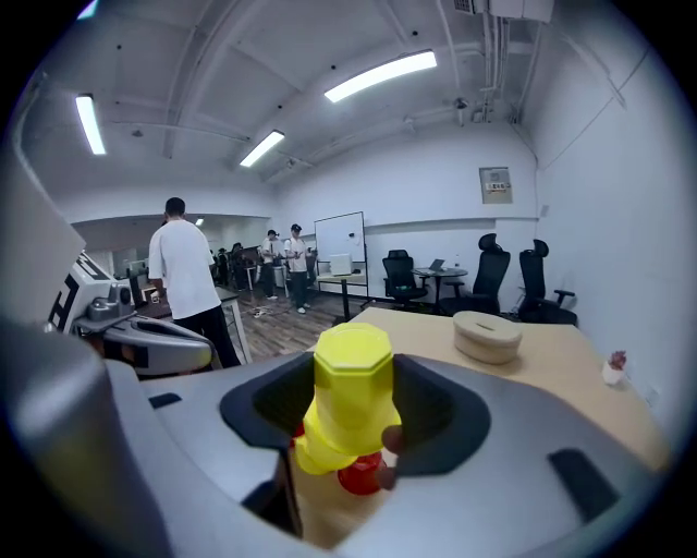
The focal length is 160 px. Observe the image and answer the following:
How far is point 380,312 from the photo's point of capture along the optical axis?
2.614ft

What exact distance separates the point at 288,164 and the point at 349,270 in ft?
9.295

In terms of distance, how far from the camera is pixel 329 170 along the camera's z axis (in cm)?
321.0

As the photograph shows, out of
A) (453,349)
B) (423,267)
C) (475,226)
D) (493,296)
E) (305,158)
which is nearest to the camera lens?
(453,349)

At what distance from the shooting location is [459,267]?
2.096m

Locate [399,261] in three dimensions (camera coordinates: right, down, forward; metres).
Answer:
(0.737, -0.232, 2.654)

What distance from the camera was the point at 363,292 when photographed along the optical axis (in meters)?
3.322

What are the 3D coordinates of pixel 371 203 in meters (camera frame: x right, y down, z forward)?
(0.317, -1.313, 2.853)

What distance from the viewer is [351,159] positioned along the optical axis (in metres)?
2.889

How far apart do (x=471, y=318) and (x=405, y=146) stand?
301.5 cm

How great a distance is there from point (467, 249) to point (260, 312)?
376.6 cm

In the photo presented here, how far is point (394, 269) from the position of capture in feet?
8.649

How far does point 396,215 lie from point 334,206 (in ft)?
4.499

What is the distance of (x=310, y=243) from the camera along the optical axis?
12.630ft

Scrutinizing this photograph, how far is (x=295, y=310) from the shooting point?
9.747 feet

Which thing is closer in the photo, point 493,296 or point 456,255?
point 493,296

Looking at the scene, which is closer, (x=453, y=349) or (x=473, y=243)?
(x=453, y=349)
